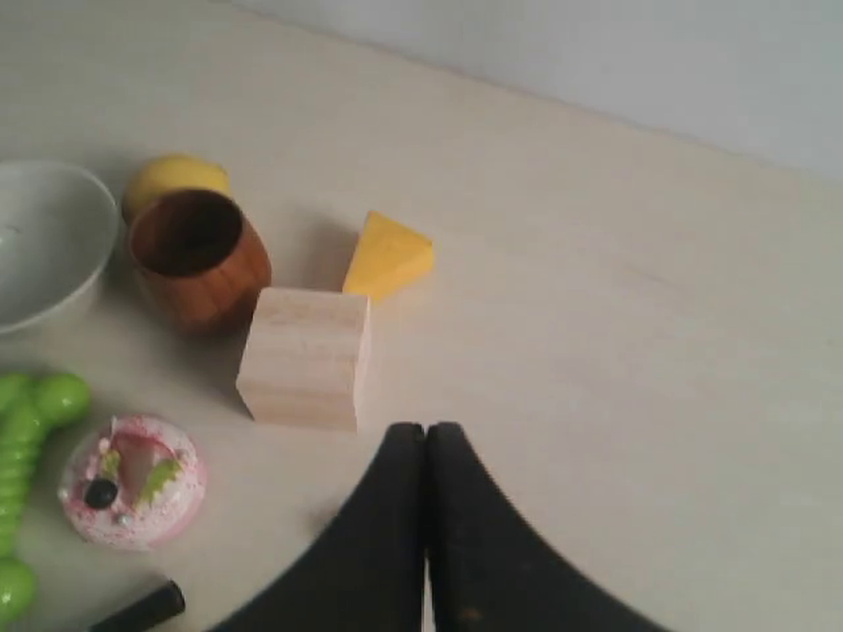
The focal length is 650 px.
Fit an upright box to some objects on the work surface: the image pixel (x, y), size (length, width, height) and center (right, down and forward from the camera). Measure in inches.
pink toy donut: [133, 483]; [2.5, 2.4, 1.9]; [-5.6, 3.5, 13.4] in
wooden block: [304, 357]; [2.5, 2.4, 2.3]; [-2.4, 1.1, 14.7] in

